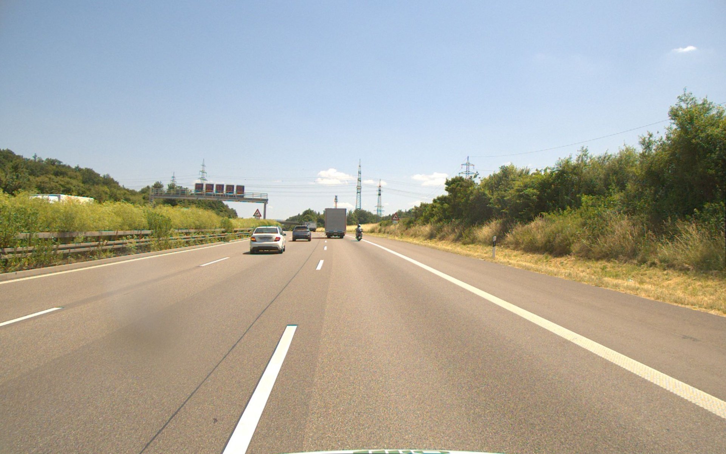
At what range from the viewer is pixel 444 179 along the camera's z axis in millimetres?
63355

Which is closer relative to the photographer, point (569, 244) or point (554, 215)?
point (569, 244)

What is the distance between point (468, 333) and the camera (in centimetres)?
899

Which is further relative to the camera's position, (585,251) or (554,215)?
(554,215)

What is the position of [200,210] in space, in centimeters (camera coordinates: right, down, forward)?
(-1285, -97, 4671)

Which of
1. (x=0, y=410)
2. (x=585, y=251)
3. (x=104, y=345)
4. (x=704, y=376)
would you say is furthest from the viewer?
(x=585, y=251)

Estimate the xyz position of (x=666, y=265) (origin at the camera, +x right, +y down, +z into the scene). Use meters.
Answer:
(9.25, 1.25, 18.97)

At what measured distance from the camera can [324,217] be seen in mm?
72236

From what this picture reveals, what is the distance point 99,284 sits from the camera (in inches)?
638

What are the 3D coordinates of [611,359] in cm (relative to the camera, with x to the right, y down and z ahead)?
(281, 150, 708)

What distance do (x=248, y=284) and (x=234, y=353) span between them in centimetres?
891

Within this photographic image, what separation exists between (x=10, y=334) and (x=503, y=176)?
43182 mm

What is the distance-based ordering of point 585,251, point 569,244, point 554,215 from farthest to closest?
point 554,215
point 569,244
point 585,251

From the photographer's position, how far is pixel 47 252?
20248 millimetres

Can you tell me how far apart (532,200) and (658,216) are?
15.0 m

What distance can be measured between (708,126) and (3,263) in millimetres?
23671

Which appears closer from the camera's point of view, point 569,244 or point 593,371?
point 593,371

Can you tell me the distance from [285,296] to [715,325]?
8234 mm

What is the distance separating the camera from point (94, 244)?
24679 millimetres

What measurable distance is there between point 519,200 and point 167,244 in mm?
22181

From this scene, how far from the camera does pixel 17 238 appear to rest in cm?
1879

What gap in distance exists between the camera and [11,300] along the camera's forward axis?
500 inches

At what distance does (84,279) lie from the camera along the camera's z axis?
17.6m
